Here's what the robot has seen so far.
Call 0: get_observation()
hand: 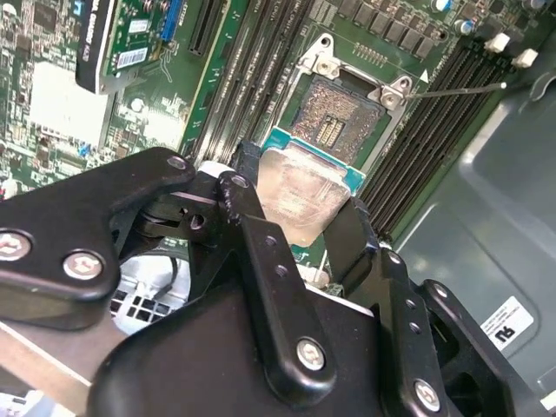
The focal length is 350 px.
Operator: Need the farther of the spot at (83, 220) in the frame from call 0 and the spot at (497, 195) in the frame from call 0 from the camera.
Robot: The spot at (497, 195) in the frame from call 0
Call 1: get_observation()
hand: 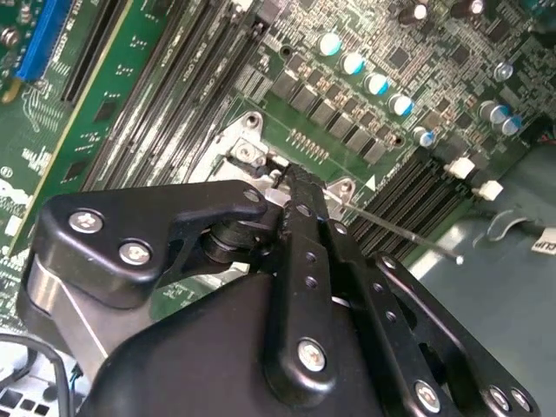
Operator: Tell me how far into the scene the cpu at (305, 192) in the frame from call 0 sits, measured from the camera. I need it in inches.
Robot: About 5.7 in
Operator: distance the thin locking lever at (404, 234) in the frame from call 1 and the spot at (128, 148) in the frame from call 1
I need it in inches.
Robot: About 5.7 in
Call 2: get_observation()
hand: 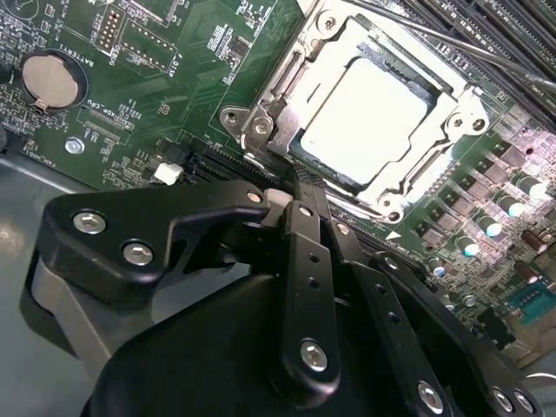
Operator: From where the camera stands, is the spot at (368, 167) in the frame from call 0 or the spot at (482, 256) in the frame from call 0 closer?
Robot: The spot at (482, 256) in the frame from call 0
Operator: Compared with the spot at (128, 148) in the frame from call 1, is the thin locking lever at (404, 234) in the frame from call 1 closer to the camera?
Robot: No
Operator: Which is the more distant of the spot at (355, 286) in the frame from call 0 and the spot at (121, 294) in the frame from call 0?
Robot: The spot at (121, 294) in the frame from call 0
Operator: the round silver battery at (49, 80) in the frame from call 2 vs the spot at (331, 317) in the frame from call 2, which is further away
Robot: The round silver battery at (49, 80) in the frame from call 2
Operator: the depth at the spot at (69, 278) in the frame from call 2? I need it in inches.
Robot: About 2.6 in
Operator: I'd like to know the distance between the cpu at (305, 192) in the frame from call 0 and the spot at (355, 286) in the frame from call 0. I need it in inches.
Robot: About 1.8 in
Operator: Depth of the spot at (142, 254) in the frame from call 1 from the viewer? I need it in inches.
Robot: About 2.7 in
